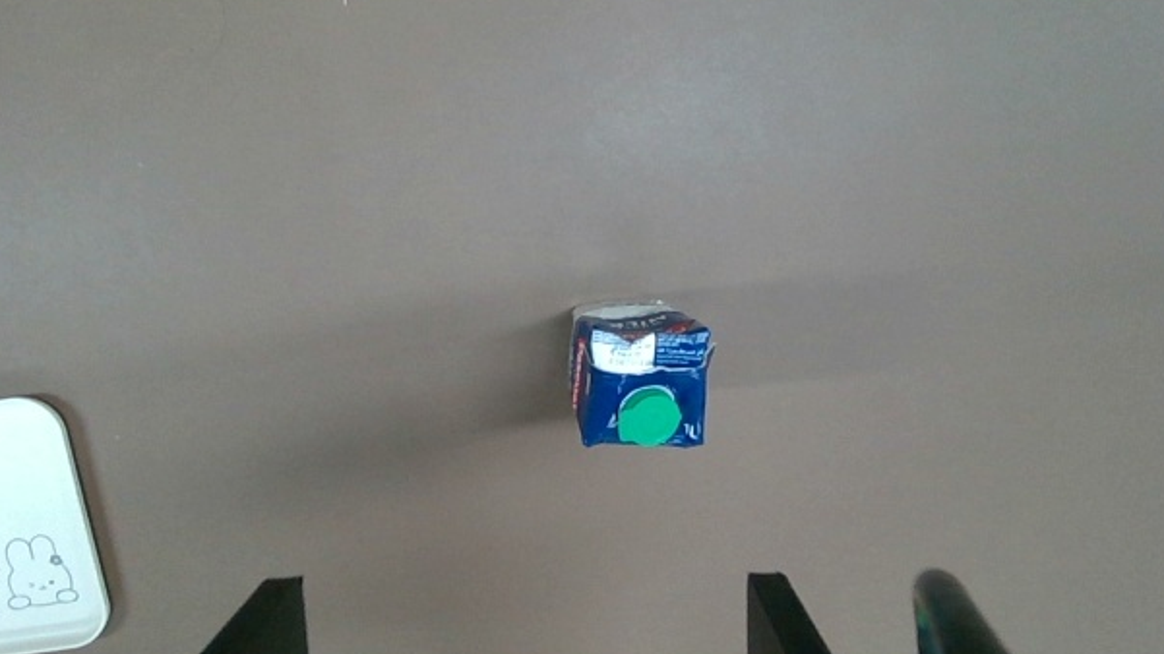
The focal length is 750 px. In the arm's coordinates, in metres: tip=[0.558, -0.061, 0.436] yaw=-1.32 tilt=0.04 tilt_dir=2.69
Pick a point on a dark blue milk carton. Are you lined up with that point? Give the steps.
Dark blue milk carton: pixel (638, 360)
Where the gripper would land: (570, 310)
Gap right in the image: about 0.041 m
Gap up in the image: about 0.001 m
Image right, in the arm's axes = (cos(yaw), sin(yaw)) = (cos(-1.32), sin(-1.32)) = (0.248, -0.969)
Image up, in the arm's axes = (-sin(yaw), cos(yaw)) = (0.969, 0.248)
Move = gap right * image right + gap up * image up = 0.041 * (0.248, -0.969) + 0.001 * (0.969, 0.248) = (0.011, -0.039) m
New position = tip + move = (0.558, -0.061) + (0.011, -0.039) = (0.569, -0.100) m
Length of the move = sqrt(0.011^2 + (-0.039)^2) = 0.041 m
Lined up (within 0.02 m)? 0.041 >= 0.02, so no
